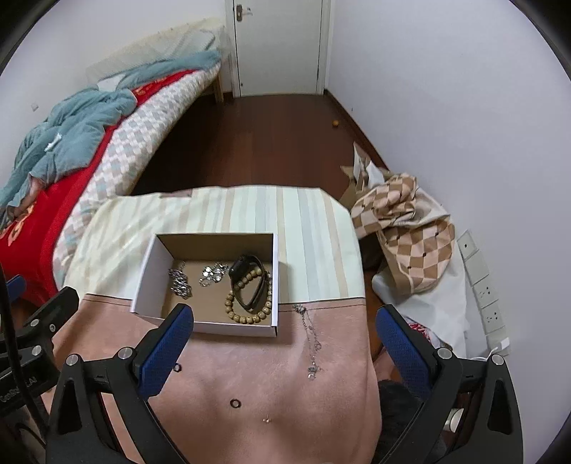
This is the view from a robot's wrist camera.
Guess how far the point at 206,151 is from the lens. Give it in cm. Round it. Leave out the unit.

130

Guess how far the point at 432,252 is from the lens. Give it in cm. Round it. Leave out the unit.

58

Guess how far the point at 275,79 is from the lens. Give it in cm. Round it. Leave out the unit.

183

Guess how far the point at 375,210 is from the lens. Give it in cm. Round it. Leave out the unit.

60

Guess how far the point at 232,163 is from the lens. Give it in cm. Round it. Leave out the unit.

122

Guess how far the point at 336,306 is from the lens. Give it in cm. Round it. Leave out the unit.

29

